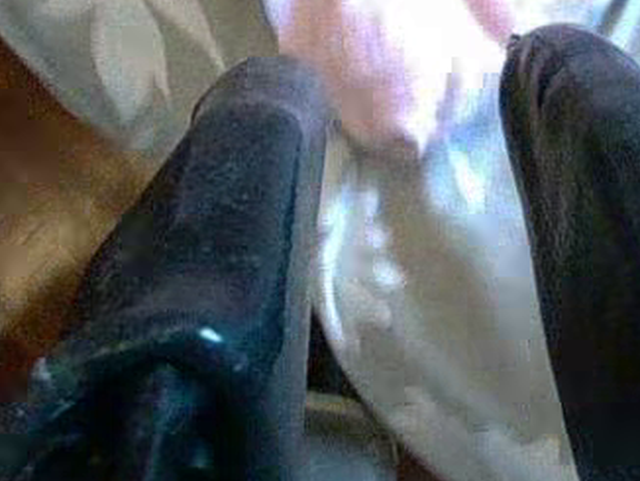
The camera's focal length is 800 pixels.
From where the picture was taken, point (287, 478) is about 7.3 cm away.
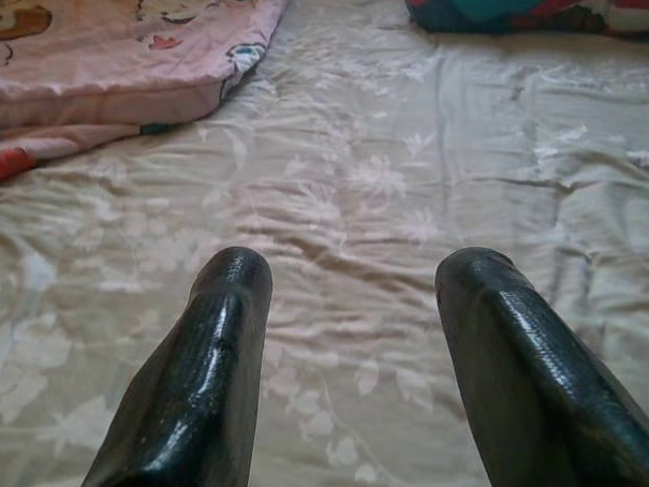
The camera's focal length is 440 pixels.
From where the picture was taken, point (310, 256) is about 48.7 cm away.
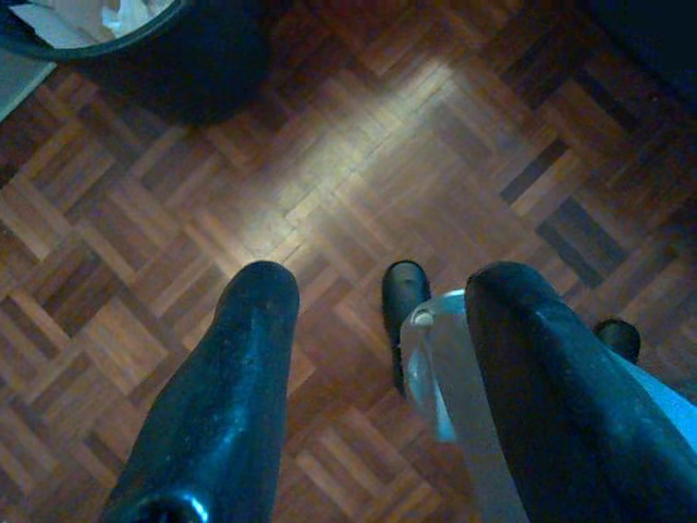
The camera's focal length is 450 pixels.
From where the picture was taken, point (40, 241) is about 69.7 cm away.
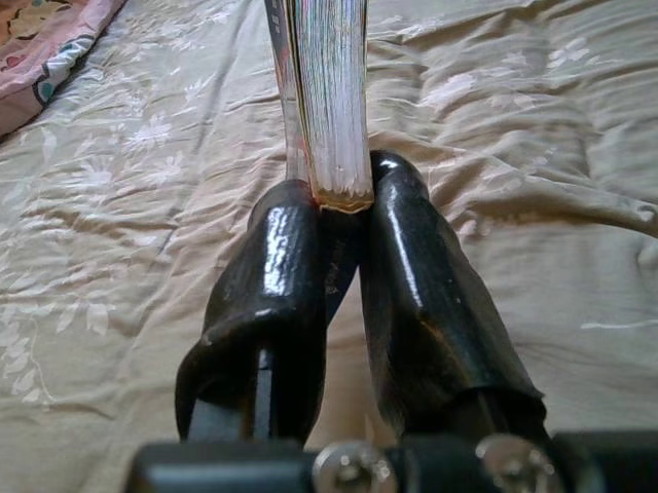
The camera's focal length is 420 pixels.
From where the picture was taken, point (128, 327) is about 39.6 cm away.
